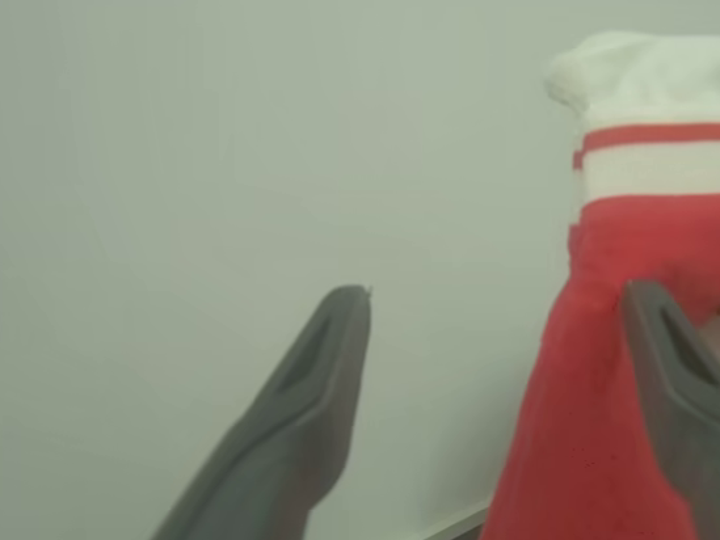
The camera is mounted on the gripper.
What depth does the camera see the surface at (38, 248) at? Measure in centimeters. 53.4 cm
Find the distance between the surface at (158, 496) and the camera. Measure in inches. 25.4 in
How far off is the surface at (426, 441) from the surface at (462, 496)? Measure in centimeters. 12.2 cm
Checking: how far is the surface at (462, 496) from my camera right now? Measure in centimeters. 83.7 cm
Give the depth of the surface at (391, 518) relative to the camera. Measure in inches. 31.2 in
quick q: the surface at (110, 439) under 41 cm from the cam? no
